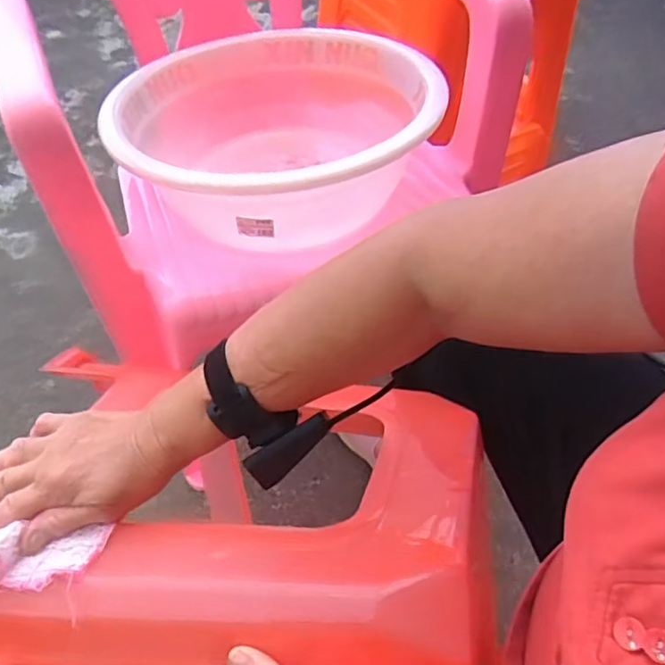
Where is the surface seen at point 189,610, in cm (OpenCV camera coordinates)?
(-9.1, 17.9, 37.2)

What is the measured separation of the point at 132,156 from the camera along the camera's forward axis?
61.7cm

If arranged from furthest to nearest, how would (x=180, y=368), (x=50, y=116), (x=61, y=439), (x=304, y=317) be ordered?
(x=180, y=368) > (x=50, y=116) > (x=61, y=439) > (x=304, y=317)

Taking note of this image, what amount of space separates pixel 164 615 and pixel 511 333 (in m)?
0.28

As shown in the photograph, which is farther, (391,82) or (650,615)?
(391,82)

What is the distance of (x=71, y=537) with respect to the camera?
1.385 feet

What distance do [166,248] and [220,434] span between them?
34.6 cm

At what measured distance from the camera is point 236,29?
907 mm

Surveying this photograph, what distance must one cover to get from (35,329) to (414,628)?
3.319 feet

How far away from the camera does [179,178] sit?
58.2 cm

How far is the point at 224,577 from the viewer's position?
38.0 cm

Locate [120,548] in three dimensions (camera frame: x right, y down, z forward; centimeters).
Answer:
(-15.0, 15.4, 41.4)

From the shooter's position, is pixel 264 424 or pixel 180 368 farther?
pixel 180 368

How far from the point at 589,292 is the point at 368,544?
218mm

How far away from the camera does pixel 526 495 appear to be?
531 millimetres

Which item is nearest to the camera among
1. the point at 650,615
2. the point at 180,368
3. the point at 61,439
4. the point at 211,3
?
the point at 650,615

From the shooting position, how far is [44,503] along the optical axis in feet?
1.39

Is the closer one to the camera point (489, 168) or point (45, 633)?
point (45, 633)

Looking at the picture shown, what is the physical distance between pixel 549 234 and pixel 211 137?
0.65 metres

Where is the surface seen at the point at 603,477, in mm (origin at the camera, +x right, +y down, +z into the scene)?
(124, 67, 270)

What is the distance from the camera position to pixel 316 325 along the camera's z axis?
385 millimetres

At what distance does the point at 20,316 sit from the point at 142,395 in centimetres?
68.6

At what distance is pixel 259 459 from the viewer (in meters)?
0.45
